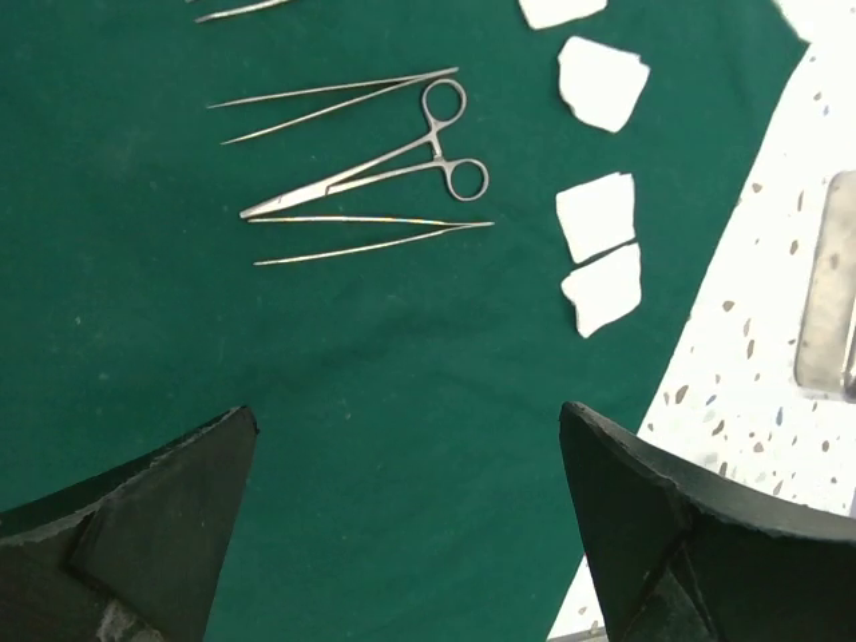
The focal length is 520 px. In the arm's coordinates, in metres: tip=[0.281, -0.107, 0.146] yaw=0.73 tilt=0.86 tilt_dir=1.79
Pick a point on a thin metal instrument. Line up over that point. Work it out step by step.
Thin metal instrument: pixel (337, 183)
Spot straight below the gripper: (287, 347)
Offset right in the image ~ 0.027 m
Offset up in the image ~ 0.082 m
Image right, in the arm's axes = (cos(yaw), sin(yaw)) = (cos(0.73), sin(0.73)) = (0.745, 0.667)
Image up, in the arm's axes = (-sin(yaw), cos(yaw)) = (-0.667, 0.745)
Move = offset right * image right + offset up * image up = 0.027 * (0.745, 0.667) + 0.082 * (-0.667, 0.745) = (-0.035, 0.079) m
Goal = tip + move = (0.281, -0.107) + (-0.035, 0.079) = (0.246, -0.028) m
Length of the move = sqrt((-0.035)**2 + 0.079**2) = 0.086 m
Lined up already (within 0.02 m)? 0.086 >= 0.02, so no
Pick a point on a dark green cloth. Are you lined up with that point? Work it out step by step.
Dark green cloth: pixel (405, 375)
Spot straight below the gripper: (287, 347)
Offset right in the image ~ 0.067 m
Offset up in the image ~ -0.021 m
Image right, in the arm's axes = (cos(yaw), sin(yaw)) = (cos(0.73), sin(0.73)) = (0.745, 0.667)
Image up, in the arm's axes = (-sin(yaw), cos(yaw)) = (-0.667, 0.745)
Move = offset right * image right + offset up * image up = 0.067 * (0.745, 0.667) + (-0.021) * (-0.667, 0.745) = (0.064, 0.029) m
Goal = tip + move = (0.281, -0.107) + (0.064, 0.029) = (0.345, -0.078) m
Length of the move = sqrt(0.064**2 + 0.029**2) = 0.070 m
Lined up (within 0.02 m)? 0.070 >= 0.02, so no
